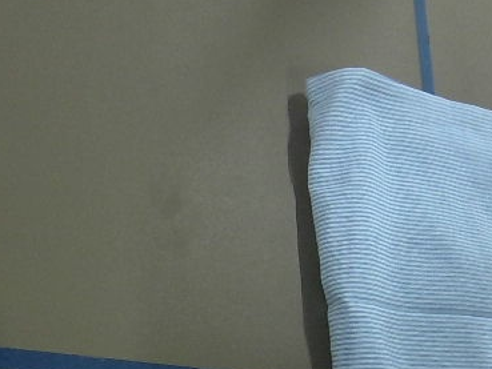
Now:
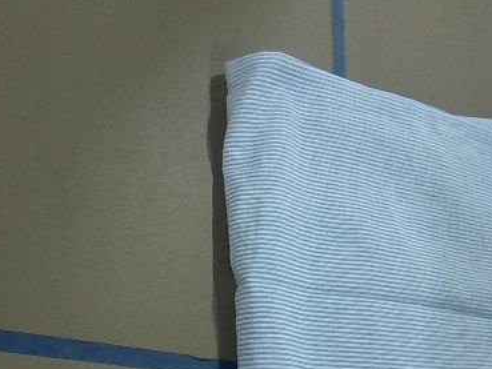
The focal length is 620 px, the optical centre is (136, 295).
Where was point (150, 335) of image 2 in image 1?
[248, 358]
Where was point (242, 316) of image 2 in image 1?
[339, 336]
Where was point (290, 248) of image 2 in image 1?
[383, 266]
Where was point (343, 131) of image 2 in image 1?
[427, 145]
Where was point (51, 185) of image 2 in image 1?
[145, 211]
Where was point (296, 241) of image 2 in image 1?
[389, 259]
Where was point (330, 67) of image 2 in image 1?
[406, 82]
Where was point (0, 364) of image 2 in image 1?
out of view
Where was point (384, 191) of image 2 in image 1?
[471, 204]
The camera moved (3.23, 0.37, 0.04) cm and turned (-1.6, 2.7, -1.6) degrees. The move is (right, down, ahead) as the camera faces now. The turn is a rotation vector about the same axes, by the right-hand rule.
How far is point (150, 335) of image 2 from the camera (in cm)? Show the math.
In image 1: (248, 358)
Lens distortion: small
With the camera's turn undone = (248, 358) rotated by (1.6, -2.7, 1.6) degrees = (216, 343)
Shift in x = 216 - 150 = 66 px
Pixels from centre = 216 - 136 = 80 px
Depth = (focal length · move right - pixels from centre · move ahead) / shift = (620 · 3.23 - 80 · 0.04) / 66 = (2002.6 - 3.2) / 66 = 1999.4 / 66 = 30.3 cm
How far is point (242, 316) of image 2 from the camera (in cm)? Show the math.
In image 1: (339, 336)
Lens distortion: small
With the camera's turn undone = (339, 336) rotated by (1.6, -2.7, 1.6) degrees = (306, 323)
Shift in x = 306 - 242 = 64 px
Pixels from centre = 306 - 136 = 170 px
Depth = (focal length · move right - pixels from centre · move ahead) / shift = (620 · 3.23 - 170 · 0.04) / 64 = (2002.6 - 6.8) / 64 = 1995.8 / 64 = 31.2 cm
